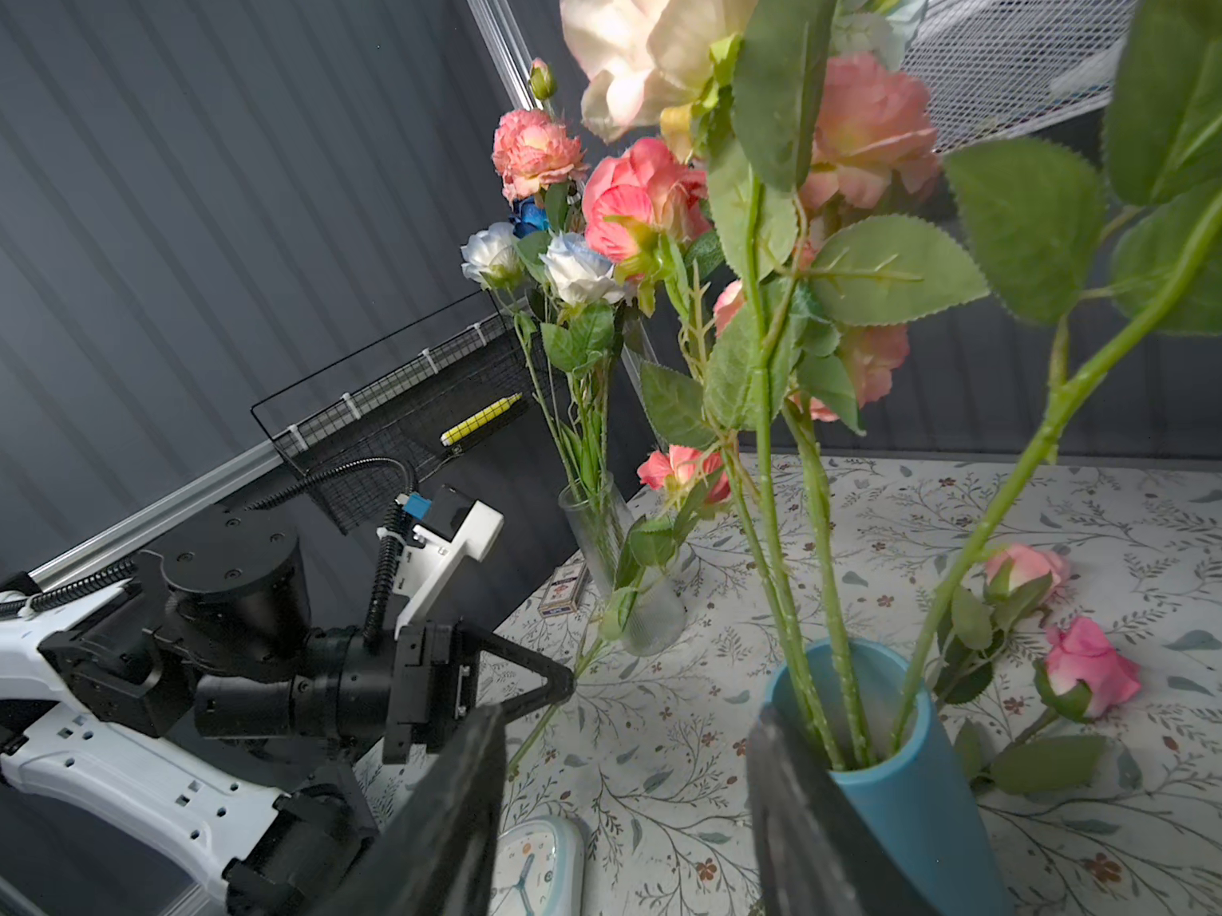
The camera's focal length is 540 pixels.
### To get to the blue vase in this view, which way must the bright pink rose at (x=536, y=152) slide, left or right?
right

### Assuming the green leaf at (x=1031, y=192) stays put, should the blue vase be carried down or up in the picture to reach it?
up

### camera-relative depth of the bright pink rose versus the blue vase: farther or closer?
farther

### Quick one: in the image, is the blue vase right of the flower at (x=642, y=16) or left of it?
right

